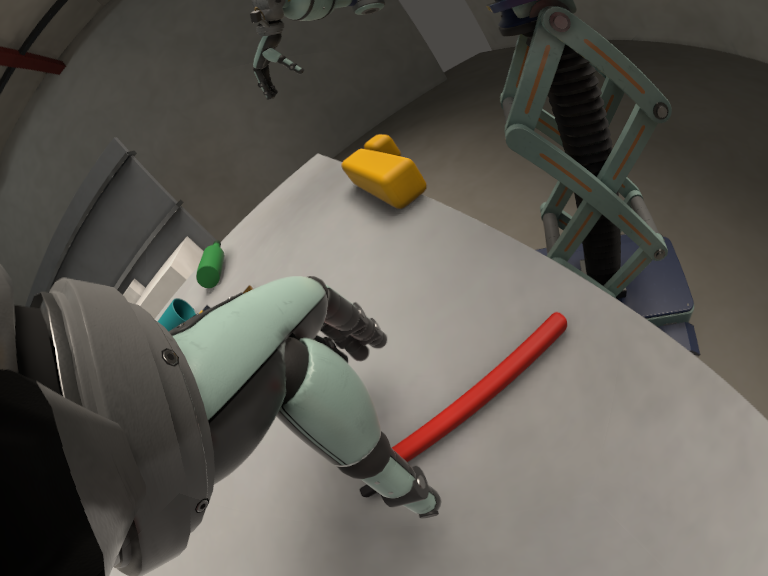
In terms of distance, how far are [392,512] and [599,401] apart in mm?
159

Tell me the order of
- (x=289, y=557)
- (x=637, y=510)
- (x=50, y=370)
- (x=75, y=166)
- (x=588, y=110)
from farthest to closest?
(x=75, y=166) > (x=588, y=110) > (x=289, y=557) > (x=637, y=510) > (x=50, y=370)

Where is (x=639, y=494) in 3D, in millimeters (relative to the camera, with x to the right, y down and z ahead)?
(144, 116, 99)

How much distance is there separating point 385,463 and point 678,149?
7.137ft

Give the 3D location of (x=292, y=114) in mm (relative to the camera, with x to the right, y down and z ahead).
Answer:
(-1367, -2592, 3888)

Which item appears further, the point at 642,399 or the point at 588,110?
the point at 588,110

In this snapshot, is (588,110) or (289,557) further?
(588,110)

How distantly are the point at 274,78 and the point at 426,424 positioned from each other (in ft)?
15.911

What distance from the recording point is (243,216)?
4345 mm

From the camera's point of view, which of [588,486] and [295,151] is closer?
[588,486]

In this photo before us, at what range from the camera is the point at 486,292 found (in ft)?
0.841

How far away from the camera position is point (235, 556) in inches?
7.74

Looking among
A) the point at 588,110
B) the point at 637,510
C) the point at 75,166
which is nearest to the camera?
the point at 637,510

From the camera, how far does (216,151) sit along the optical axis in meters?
3.696

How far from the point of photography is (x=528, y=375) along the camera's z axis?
0.190m

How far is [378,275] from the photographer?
0.358 m

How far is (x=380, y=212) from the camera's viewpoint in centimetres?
45.7

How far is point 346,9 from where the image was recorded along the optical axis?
326.4 centimetres

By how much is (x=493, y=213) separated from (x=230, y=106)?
4.036m

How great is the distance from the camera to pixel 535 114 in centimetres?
43.4

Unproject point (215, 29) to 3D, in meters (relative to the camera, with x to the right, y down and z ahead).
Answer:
(-2.408, -3.695, 2.733)

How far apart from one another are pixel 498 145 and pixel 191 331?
248.1cm

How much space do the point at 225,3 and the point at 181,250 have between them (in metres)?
3.760
